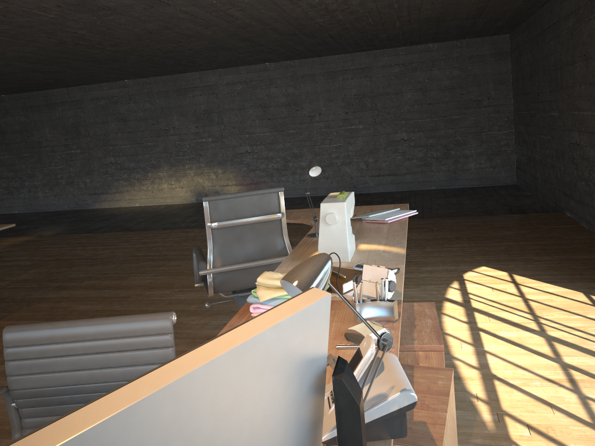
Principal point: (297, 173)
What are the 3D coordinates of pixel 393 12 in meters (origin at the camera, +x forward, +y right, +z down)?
(5.94, 1.11, -1.86)

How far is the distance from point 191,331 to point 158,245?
119 inches

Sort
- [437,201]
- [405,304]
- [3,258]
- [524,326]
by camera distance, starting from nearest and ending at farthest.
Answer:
1. [405,304]
2. [524,326]
3. [3,258]
4. [437,201]

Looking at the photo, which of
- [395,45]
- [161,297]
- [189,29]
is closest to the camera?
[161,297]

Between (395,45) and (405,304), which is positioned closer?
(405,304)

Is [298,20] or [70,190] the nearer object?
[298,20]

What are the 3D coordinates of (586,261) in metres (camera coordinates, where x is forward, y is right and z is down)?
(4.24, 2.39, 0.73)

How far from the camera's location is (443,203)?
783 cm

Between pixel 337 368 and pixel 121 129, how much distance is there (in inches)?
418

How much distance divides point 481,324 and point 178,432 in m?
3.05

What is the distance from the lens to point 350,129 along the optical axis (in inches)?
376

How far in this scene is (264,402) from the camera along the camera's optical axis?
0.61 metres

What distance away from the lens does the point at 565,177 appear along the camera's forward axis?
5.98 m

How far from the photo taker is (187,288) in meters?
4.49

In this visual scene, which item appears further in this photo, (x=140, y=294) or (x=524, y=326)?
(x=140, y=294)

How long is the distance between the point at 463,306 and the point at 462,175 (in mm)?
6036

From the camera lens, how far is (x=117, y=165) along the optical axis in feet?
35.1

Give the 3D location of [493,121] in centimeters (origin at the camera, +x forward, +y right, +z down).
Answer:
(897, 342, -91)

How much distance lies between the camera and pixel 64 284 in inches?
196

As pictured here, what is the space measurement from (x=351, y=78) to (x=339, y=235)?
755 centimetres

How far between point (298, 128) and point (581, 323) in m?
7.10

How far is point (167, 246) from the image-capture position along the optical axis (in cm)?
624

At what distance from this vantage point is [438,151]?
9.23 metres
